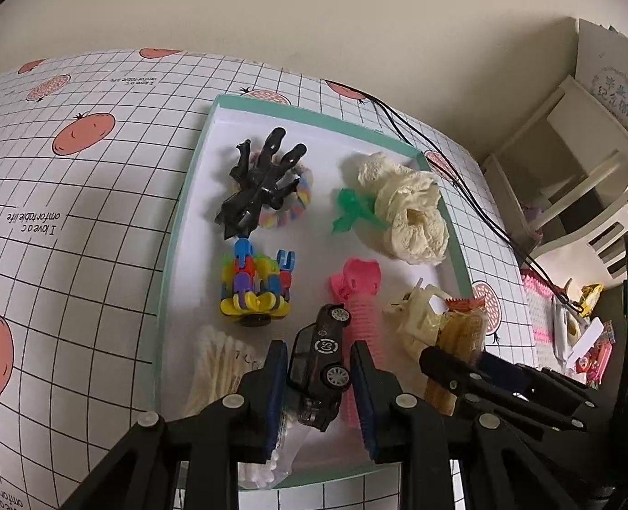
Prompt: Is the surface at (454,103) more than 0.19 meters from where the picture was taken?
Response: Yes

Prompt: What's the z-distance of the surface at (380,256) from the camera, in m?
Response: 0.229

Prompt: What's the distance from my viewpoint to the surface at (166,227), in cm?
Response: 17.7

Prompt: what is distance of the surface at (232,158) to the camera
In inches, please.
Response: 8.7

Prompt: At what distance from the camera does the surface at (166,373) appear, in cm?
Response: 13.3

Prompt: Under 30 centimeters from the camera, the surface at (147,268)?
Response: Yes

